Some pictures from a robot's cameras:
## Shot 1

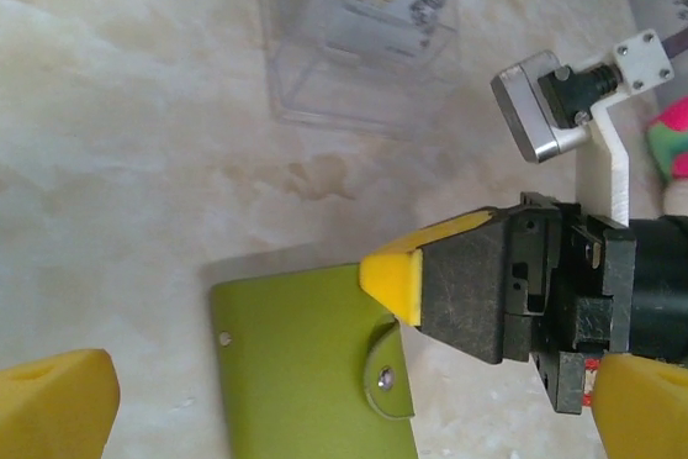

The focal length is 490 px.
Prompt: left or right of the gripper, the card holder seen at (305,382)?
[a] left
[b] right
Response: a

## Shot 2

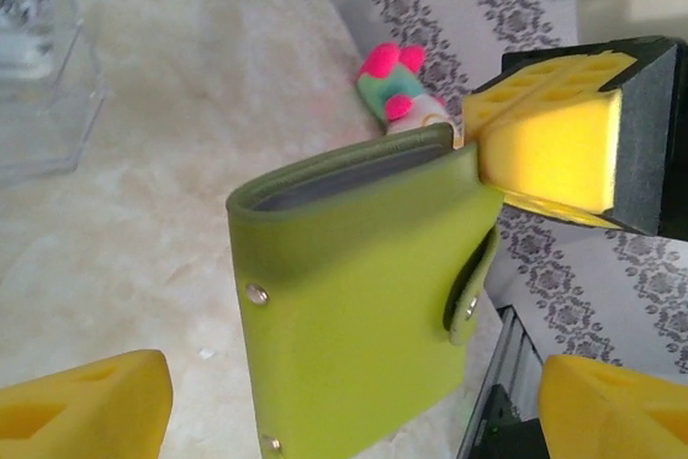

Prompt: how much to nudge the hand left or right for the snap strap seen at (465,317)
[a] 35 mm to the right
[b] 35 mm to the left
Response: a

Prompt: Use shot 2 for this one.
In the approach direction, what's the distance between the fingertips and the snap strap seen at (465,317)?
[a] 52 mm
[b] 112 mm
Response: a

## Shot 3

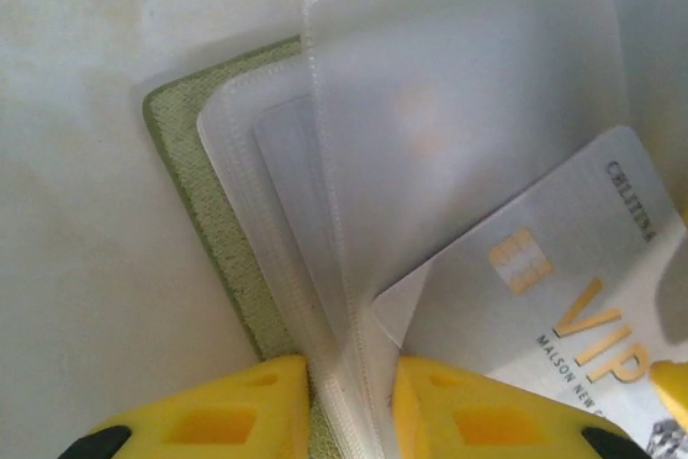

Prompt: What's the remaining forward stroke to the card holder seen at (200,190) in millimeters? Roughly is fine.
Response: 9 mm

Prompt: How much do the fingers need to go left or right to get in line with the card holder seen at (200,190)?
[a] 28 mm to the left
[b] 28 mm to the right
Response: a

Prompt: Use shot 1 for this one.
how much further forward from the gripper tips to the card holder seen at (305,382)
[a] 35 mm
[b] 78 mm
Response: b

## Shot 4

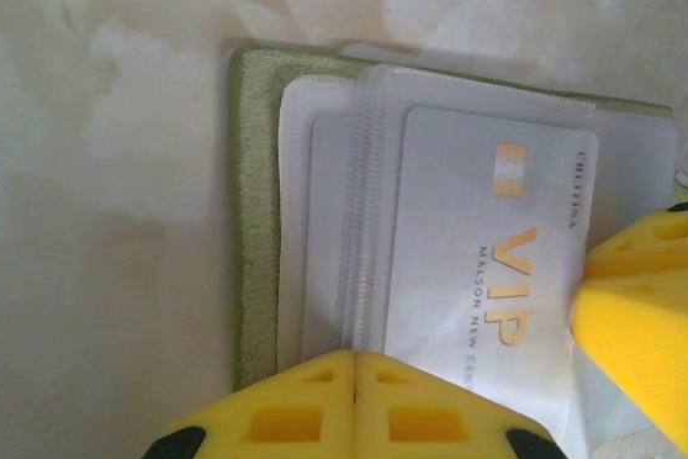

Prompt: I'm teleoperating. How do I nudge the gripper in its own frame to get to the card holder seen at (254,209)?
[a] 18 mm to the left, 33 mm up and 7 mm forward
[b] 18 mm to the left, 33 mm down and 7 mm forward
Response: a

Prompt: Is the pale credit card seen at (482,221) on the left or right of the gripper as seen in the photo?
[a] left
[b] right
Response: b

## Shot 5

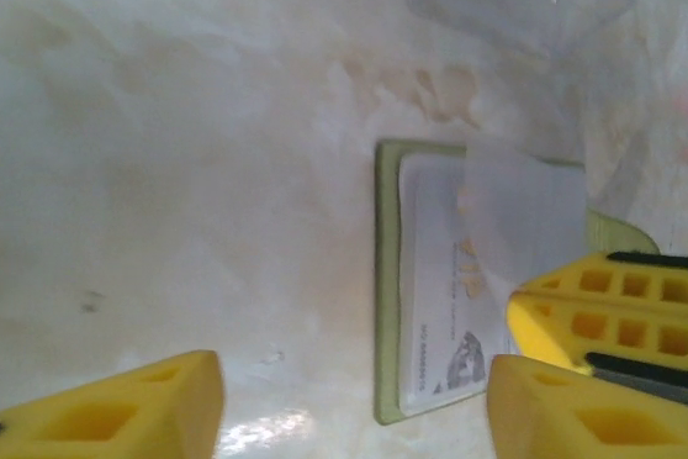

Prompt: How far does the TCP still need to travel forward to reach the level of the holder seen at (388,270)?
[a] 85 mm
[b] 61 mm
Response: a

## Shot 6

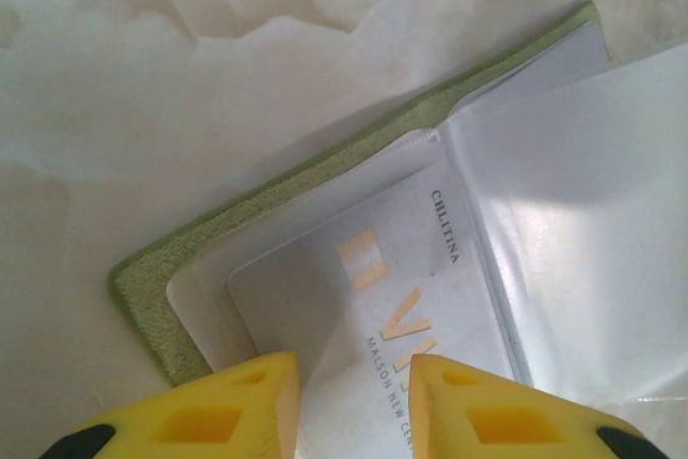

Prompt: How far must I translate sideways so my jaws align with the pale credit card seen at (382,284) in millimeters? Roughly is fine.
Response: 6 mm to the right

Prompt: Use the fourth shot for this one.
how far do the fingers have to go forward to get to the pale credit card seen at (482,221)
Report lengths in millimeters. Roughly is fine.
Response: 22 mm

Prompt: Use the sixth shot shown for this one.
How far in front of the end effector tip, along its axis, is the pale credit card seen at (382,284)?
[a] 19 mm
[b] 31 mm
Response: a

